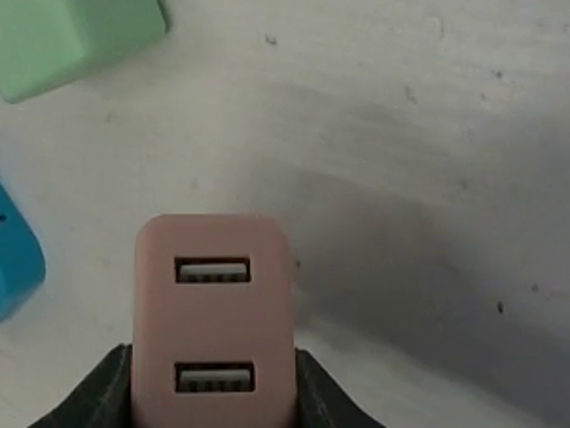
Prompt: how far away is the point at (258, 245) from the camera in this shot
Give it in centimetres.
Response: 12.4 centimetres.

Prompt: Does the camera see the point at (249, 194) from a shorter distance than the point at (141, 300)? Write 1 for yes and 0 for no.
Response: 0

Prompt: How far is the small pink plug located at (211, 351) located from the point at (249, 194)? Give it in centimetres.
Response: 5.7 centimetres.

